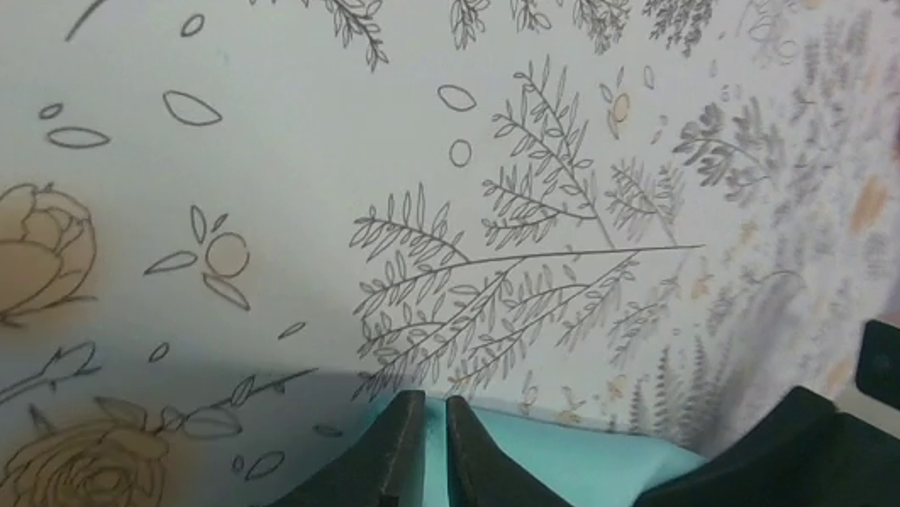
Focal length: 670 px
Is 0.2 m more than the distance from the fingertips to the teal cloth at pixel x=595, y=470? Answer yes or no.

yes

